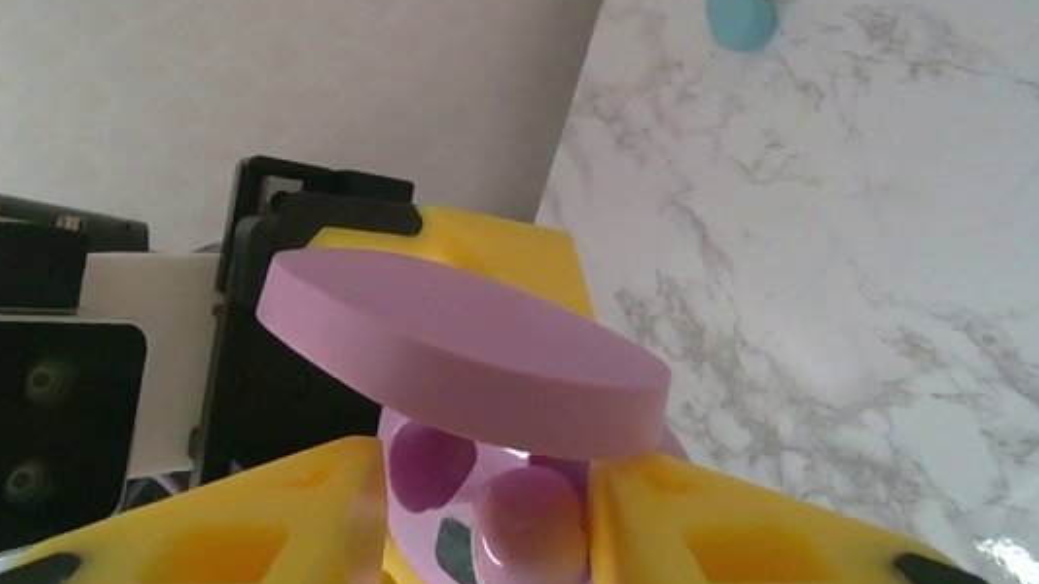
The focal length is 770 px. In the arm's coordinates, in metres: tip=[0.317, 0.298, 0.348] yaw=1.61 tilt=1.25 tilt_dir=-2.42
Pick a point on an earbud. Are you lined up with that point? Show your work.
Earbud: pixel (530, 536)
Going straight down, the gripper lands at: (532, 473)
Gap right in the image: about 0.000 m
Gap up in the image: about -0.007 m
Image right, in the arm's axes = (cos(yaw), sin(yaw)) = (cos(1.61), sin(1.61)) = (-0.039, 0.999)
Image up, in the arm's axes = (-sin(yaw), cos(yaw)) = (-0.999, -0.039)
Move = gap right * image right + gap up * image up = 0.000 * (-0.039, 0.999) + (-0.007) * (-0.999, -0.039) = (0.007, 0.000) m
Target = tip + move = (0.317, 0.298) + (0.007, 0.000) = (0.324, 0.298) m
Length of the move = sqrt(0.007^2 + 0.000^2) = 0.007 m
Lined up (within 0.02 m)? 0.007 < 0.02, so yes
